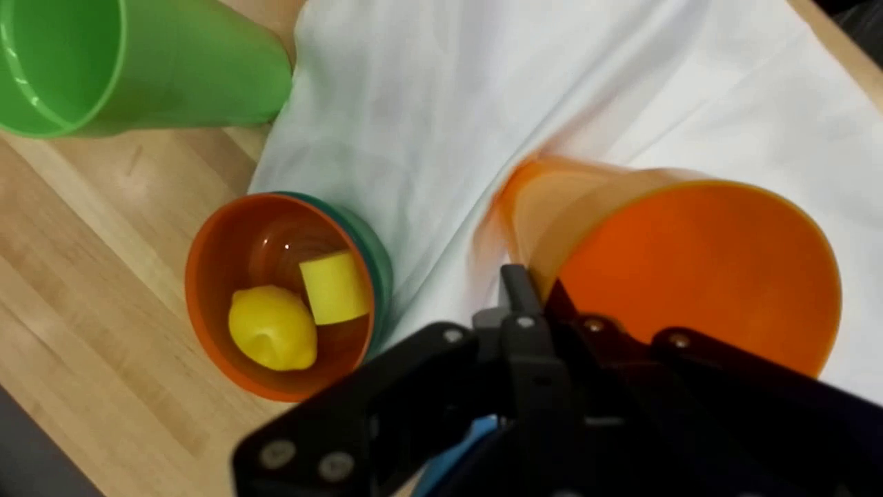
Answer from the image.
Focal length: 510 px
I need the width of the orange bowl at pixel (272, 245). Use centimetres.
~11.9 cm
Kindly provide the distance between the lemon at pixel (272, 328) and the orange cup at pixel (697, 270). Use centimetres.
~22.2 cm
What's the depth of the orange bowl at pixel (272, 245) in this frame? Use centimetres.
~33.4 cm
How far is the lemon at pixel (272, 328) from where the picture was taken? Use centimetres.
~29.2 cm
